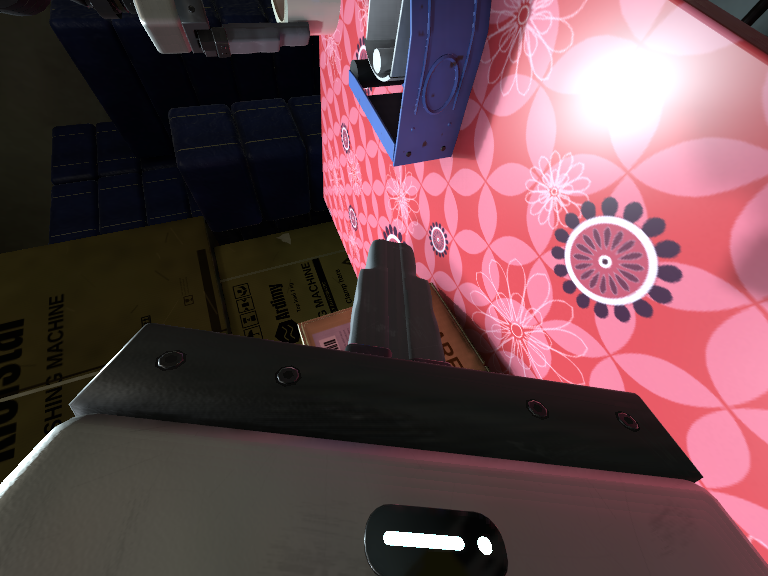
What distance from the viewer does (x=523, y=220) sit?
21.9cm

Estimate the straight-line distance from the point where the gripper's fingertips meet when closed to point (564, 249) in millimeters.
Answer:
119

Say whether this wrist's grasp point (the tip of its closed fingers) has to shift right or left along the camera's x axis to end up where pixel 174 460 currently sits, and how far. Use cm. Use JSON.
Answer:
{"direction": "left", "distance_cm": 3.1}

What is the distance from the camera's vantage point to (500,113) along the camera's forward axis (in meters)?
0.212

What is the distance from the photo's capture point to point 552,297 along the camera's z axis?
0.703 feet

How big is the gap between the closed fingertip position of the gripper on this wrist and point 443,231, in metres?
0.184

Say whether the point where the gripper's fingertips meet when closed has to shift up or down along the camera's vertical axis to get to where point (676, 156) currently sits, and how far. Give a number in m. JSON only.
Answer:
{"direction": "up", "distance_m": 0.042}

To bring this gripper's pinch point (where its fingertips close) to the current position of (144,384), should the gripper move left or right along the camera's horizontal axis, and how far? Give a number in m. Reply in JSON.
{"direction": "left", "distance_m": 0.042}

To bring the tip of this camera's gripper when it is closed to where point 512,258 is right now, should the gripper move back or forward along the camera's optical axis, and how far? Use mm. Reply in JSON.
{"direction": "forward", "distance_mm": 87}

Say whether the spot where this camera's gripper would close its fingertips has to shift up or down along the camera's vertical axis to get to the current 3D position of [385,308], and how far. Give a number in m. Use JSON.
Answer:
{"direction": "down", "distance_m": 0.021}

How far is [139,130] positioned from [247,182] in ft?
3.691

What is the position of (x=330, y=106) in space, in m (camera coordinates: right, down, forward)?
(-0.094, -0.320, 0.551)

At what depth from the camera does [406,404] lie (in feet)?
0.192

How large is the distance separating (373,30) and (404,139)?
95mm

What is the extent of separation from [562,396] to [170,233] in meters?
1.633

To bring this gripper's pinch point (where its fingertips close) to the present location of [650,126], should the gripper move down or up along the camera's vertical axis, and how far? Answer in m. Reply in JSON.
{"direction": "up", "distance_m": 0.057}

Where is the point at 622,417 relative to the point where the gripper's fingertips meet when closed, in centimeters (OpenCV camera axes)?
(4.9, 4.2, -8.5)

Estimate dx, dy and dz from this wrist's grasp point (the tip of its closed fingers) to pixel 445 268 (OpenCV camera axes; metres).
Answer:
(0.064, -0.007, 0.186)

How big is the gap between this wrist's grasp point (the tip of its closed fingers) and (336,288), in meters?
1.258

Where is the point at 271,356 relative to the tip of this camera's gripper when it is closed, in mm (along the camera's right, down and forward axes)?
(-24, 27, -91)
